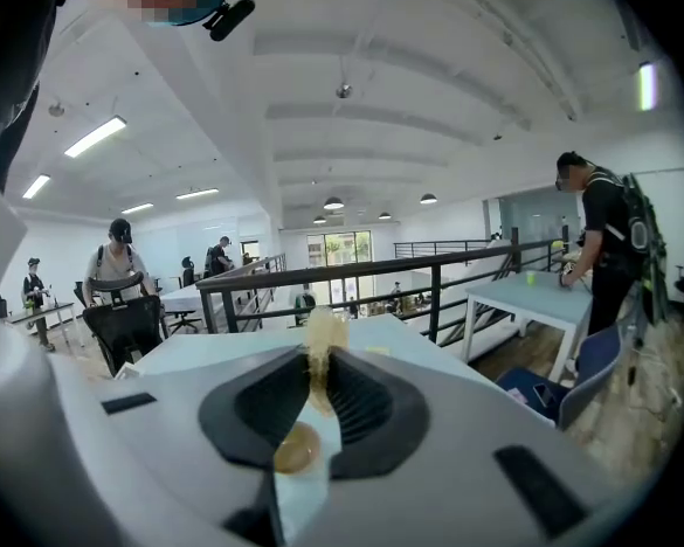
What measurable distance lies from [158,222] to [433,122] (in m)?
7.624

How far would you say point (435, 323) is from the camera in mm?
1258

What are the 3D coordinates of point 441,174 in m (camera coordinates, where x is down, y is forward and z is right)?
(-3.121, 4.921, 3.293)

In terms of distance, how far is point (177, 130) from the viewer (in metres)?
1.724

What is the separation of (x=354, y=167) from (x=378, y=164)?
0.694m

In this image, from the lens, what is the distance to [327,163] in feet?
14.010

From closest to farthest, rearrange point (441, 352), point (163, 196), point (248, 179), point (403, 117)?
1. point (441, 352)
2. point (248, 179)
3. point (403, 117)
4. point (163, 196)

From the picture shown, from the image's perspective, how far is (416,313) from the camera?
4.031 feet

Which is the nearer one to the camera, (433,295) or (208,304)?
(208,304)

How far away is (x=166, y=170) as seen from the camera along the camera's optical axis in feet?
8.513

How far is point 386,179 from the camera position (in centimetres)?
539.8

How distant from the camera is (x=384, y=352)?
598 mm

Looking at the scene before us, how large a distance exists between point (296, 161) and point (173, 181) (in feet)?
11.534

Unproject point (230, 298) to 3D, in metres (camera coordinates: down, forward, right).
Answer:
(0.152, 0.887, -0.626)

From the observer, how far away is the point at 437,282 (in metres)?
1.191

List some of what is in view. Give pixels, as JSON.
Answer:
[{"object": "sponge", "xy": [325, 336]}, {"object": "bowl", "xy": [296, 448]}]

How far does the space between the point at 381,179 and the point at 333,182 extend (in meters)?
1.601

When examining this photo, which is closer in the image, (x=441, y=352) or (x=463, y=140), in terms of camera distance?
(x=441, y=352)
